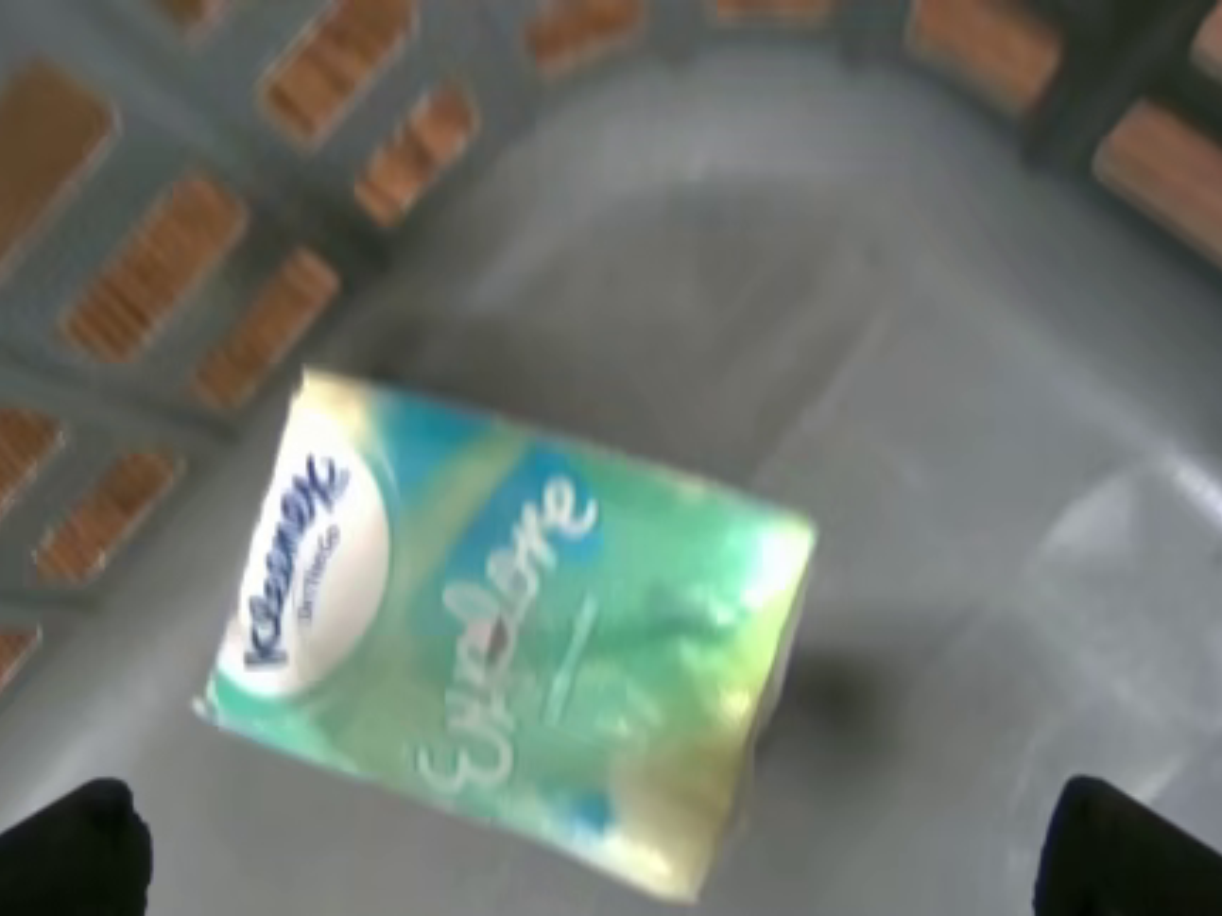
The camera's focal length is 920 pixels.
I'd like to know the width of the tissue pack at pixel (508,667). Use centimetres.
About 5.1 centimetres
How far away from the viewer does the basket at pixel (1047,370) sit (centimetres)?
About 13.0 centimetres
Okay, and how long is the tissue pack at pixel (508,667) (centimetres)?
About 7.1 centimetres
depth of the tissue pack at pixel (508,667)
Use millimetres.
About 115 millimetres
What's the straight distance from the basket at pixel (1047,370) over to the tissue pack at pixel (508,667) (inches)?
About 3.4 inches
